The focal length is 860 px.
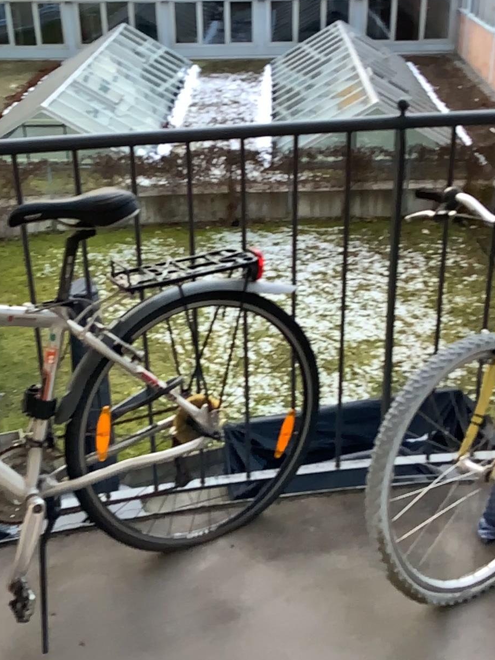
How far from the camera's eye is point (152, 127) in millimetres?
1936

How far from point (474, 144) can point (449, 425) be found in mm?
682

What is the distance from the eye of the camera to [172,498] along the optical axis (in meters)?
2.29

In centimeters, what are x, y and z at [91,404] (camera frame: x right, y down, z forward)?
(-36, 17, 196)

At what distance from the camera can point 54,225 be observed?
186cm

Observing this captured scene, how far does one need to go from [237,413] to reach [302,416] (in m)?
0.18

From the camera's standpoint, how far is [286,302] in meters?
2.12

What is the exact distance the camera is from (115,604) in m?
2.02

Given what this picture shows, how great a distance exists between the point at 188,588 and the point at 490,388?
853mm

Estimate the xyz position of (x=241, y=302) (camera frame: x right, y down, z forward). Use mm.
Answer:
(-14, -65, 2060)

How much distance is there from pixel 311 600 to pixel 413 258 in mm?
891

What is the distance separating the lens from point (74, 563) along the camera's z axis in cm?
214

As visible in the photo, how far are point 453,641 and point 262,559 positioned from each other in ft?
1.60

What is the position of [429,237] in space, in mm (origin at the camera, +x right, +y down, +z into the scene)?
(478, -242, 2254)

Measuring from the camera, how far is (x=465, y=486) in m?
2.07

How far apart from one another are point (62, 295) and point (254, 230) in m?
0.49

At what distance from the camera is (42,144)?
1.83m

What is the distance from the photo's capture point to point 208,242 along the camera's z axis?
2071mm
